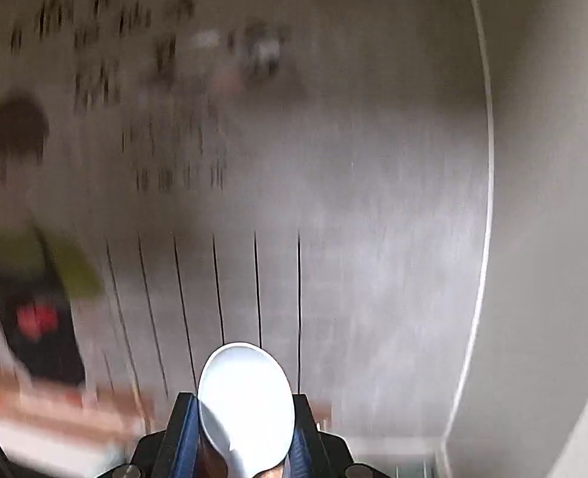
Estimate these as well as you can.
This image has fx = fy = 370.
Operator: Is distance camera to the point at x=73, y=33 smaller than 70 cm? Yes or no?
Robot: yes
Operator: Is distance camera to the point at x=52, y=295 smaller than 70 cm? Yes or no?
Robot: yes
Operator: Is distance camera to the point at x=130, y=236 smaller than 60 cm? Yes or no?
Robot: yes
Operator: Is distance camera to the point at x=281, y=298 smaller than 20 cm? Yes or no?
Robot: no
Operator: Is distance camera to the point at x=267, y=180 smaller than 20 cm? Yes or no?
Robot: no
Operator: Is distance camera to the point at x=42, y=196 smaller than 60 cm? Yes or no?
Robot: yes
Operator: Quick check: how far is the point at x=267, y=180 from the point at x=130, y=236?
Robot: 15.3 cm
